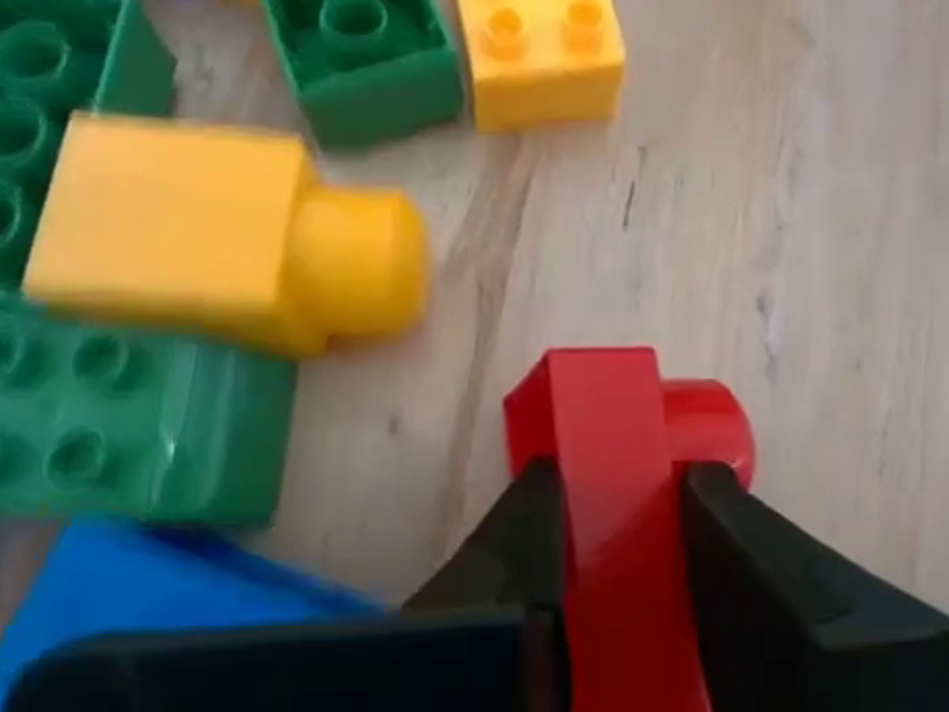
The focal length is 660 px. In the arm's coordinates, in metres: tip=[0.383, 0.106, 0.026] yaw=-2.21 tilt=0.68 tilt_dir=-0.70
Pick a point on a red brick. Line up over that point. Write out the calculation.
Red brick: pixel (620, 443)
Spot straight below the gripper: (633, 486)
Offset right in the image ≈ -0.004 m
Offset up in the image ≈ 0.004 m
Image right, in the arm's axes = (cos(yaw), sin(yaw)) = (cos(-2.21), sin(-2.21)) = (-0.597, -0.803)
Image up, in the arm's axes = (-sin(yaw), cos(yaw)) = (0.803, -0.597)
Move = offset right · image right + offset up · image up = -0.004 · (-0.597, -0.803) + 0.004 · (0.803, -0.597) = (0.006, 0.001) m
Target = tip + move = (0.383, 0.106) + (0.006, 0.001) = (0.389, 0.107) m
Distance to move = √(0.006² + 0.001²) = 0.006 m
Lined up already (within 0.02 m)? 0.006 < 0.02, so yes
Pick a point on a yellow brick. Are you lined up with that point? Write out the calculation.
Yellow brick: pixel (219, 258)
Spot straight below the gripper: (633, 486)
Offset right in the image ≈ -0.065 m
Offset up in the image ≈ 0.031 m
Image right, in the arm's axes = (cos(yaw), sin(yaw)) = (cos(-2.21), sin(-2.21)) = (-0.597, -0.803)
Image up, in the arm's axes = (-sin(yaw), cos(yaw)) = (0.803, -0.597)
Move = offset right · image right + offset up · image up = -0.065 · (-0.597, -0.803) + 0.031 · (0.803, -0.597) = (0.064, 0.034) m
Target = tip + move = (0.383, 0.106) + (0.064, 0.034) = (0.447, 0.140) m
Distance to move = √(0.064² + 0.034²) = 0.072 m
Lined up (within 0.02 m)? 0.072 ≥ 0.02, so no
